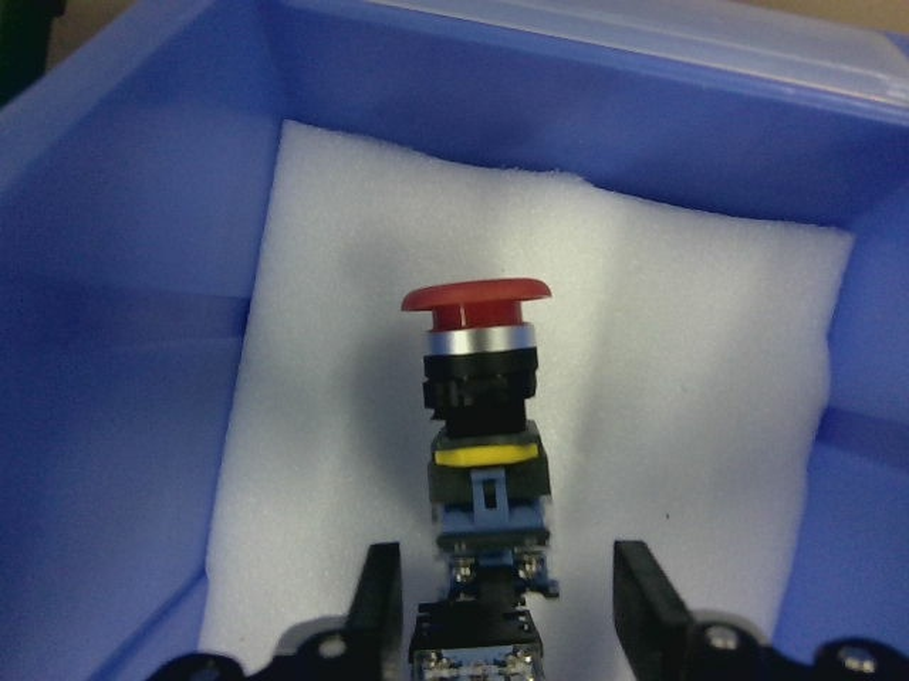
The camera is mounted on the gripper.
side offset the red button at (476, 372): 0.007 m left.
Tool tip up/down in camera frame to the red button at (476, 372): Up.
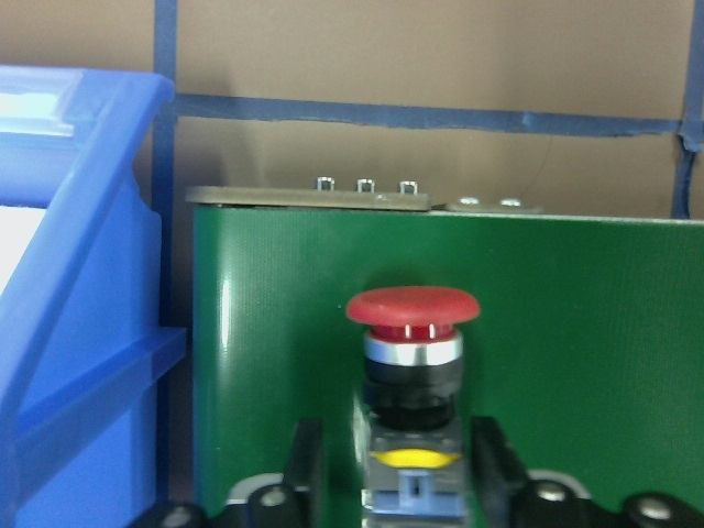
side offset the red button: 0.005 m right.
Tool tip up/down in camera frame to the red button: Up.
